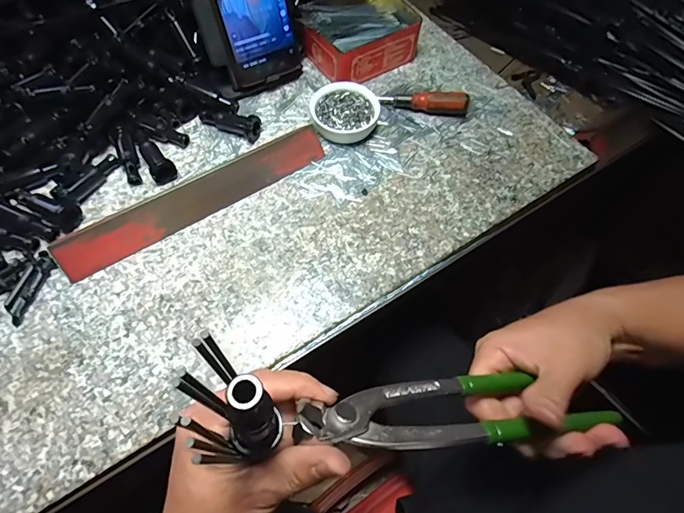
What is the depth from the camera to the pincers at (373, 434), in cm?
23.4
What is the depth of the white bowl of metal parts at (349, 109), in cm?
44.7
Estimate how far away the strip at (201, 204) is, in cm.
38.7
